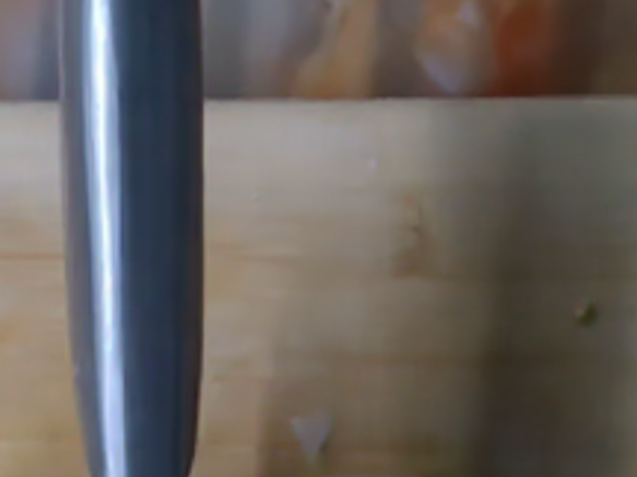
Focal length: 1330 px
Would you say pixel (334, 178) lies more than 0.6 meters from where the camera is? No
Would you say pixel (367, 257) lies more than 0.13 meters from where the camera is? Yes
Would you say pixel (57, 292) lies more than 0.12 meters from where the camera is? Yes
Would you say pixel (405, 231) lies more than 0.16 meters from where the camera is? Yes
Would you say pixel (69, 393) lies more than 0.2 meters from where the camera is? Yes
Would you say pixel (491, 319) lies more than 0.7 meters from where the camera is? No
